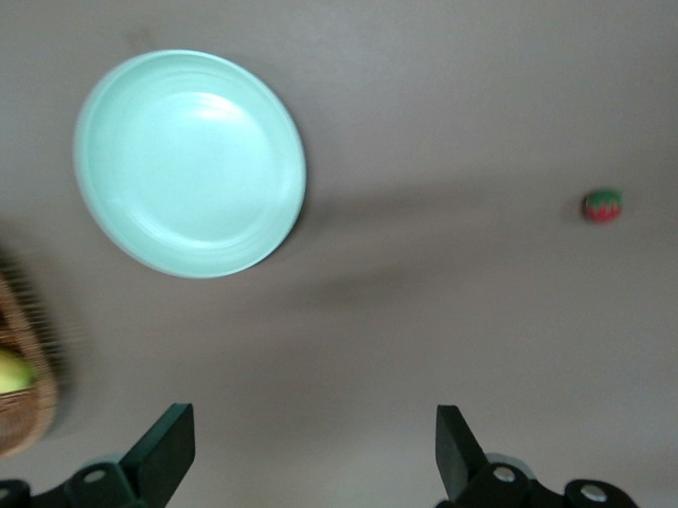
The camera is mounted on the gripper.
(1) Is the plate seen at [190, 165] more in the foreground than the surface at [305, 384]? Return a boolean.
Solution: True
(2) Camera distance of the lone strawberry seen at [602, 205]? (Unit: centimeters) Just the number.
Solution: 37.8
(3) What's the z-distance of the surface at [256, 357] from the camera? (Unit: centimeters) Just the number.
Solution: 44.8
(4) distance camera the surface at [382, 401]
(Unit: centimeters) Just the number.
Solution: 46.5
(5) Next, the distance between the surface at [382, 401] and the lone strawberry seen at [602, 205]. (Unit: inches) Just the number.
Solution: 11.8
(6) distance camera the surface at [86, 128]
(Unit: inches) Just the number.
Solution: 13.8
